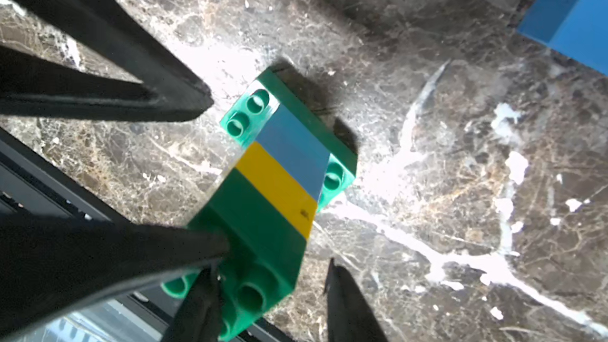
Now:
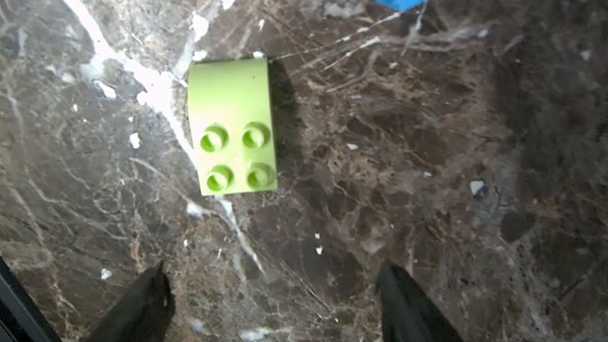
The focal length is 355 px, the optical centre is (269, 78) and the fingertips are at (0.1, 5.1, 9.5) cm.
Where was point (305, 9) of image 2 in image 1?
[595, 146]
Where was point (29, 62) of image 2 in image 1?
[388, 290]
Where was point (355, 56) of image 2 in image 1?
out of view
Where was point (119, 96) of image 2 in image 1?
[466, 285]
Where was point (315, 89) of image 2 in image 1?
out of view
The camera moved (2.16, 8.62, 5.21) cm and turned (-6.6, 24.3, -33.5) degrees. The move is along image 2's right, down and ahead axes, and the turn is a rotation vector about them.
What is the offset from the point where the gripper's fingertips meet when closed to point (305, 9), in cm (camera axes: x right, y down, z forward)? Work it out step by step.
Same point in image 1: (595, 146)
Lens distortion: small
With the camera's turn undone = (595, 146) rotated by (6.6, -24.3, 33.5) degrees = (332, 189)
Shift in y = 189 - 9 = 180 px
Pixels from centre = 189 - 78 = 111 px
Depth = (focal length × move down - pixels from centre × move ahead) / shift = (355 × 8.62 - 111 × 5.21) / 180 = (3060.1 - 578.31) / 180 = 2481.79 / 180 = 13.8 cm
Right of the camera ≈ 1.4 cm
Down from the camera ≈ -2.5 cm
From the fingertips = (right, down, depth) - fingertips = (1.4, -2.5, 13.8) - (0.1, 5.1, 9.5) = (1.3, -7.6, 4.3) cm
Between the fingers? no
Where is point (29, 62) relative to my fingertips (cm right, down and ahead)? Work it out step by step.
Same point in image 1: (388, 290)
Lens distortion: small, but non-square pixels can throw off triangulation
Depth by eye ≈ 15.1 cm
Right of the camera = (x - centre x) × depth / focal length = (29 - 269) × 15.1 / 355 = -10.2 cm
Down from the camera = (y - centre y) × depth / focal length = (62 - 78) × 15.1 / 355 = -0.7 cm
From the fingertips = (right, down, depth) - fingertips = (-10.2, -0.7, 15.1) - (0.1, 5.1, 9.5) = (-10.3, -5.8, 5.6) cm
Between the fingers? no
